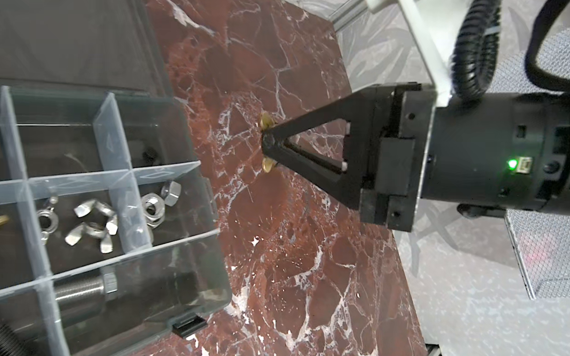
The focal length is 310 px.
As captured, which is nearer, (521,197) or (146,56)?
(521,197)

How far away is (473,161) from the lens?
0.174 m

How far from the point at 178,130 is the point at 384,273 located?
490 mm

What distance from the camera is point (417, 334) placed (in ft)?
2.171

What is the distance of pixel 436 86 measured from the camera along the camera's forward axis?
0.585 feet

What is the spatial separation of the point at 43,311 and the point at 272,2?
574 millimetres

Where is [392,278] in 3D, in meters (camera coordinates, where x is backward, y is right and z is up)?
(-0.648, 0.209, -0.190)

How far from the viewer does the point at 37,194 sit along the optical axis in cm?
21.3

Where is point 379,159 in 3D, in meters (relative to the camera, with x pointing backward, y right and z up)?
(-0.171, 0.047, 0.008)

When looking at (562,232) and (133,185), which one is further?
(562,232)

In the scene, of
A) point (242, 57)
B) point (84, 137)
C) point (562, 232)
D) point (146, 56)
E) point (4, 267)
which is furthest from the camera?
point (562, 232)

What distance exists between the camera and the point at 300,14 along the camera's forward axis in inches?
26.07

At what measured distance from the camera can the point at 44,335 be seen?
0.199 meters

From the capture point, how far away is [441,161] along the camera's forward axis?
0.179 metres

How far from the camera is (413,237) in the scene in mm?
735

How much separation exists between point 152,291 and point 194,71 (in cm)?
26.4

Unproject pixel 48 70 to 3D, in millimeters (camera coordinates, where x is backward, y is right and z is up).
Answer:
(-261, -217, 93)

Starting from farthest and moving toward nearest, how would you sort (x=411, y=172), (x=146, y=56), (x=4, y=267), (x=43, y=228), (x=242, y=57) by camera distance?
(x=242, y=57) > (x=146, y=56) > (x=43, y=228) > (x=4, y=267) > (x=411, y=172)

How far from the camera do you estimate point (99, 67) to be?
0.987 ft

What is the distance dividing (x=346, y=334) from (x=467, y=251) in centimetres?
33.9

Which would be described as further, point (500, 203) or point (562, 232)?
point (562, 232)

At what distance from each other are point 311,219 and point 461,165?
335 mm

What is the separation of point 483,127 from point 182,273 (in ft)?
0.877
